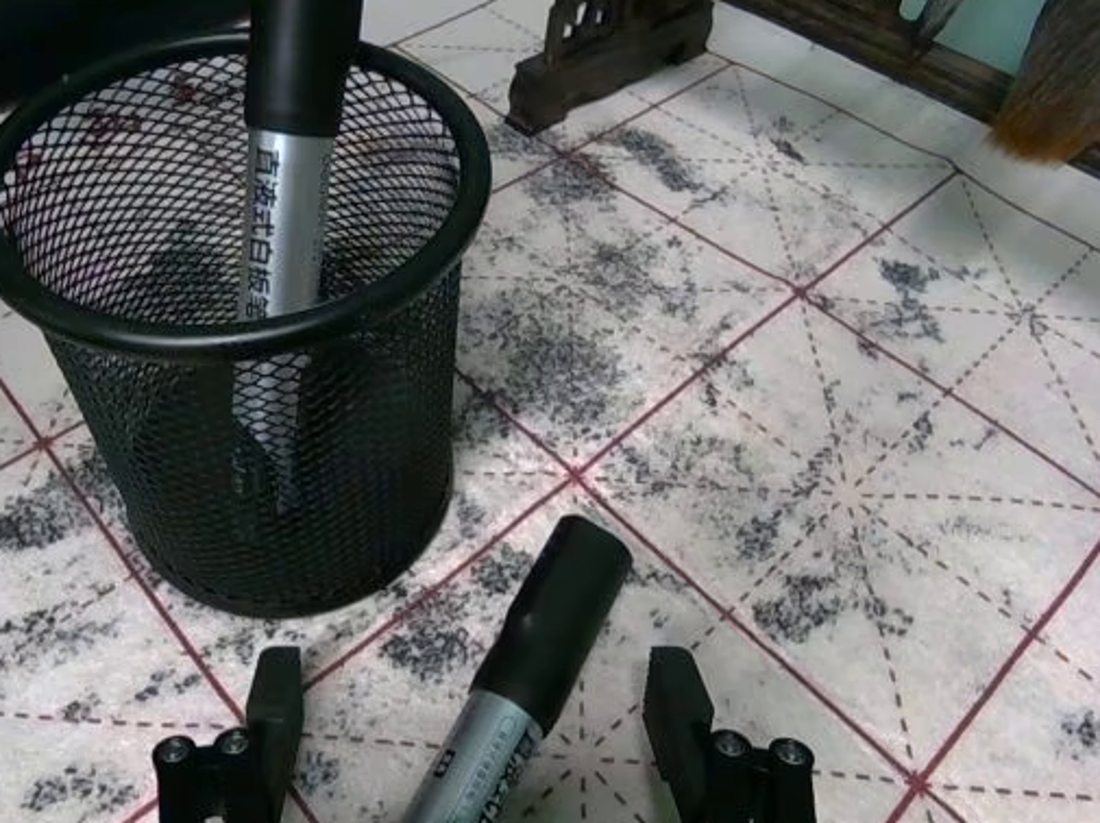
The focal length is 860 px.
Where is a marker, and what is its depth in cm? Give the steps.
Pixel: (554, 621)
Endpoints: (476, 680), (556, 719)
Size in pixels = √((556 − 476)² + (719 − 680)²) = 89 px
Actual size ≈ 1.8 cm
Depth = focal length × actual size ÷ size in pixels = 860 × 1.8 ÷ 89 = 17.4 cm
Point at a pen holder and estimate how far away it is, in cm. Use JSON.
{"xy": [103, 194], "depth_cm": 18.4}
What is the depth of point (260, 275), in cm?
17.2
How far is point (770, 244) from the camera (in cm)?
27.5
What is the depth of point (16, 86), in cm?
32.7
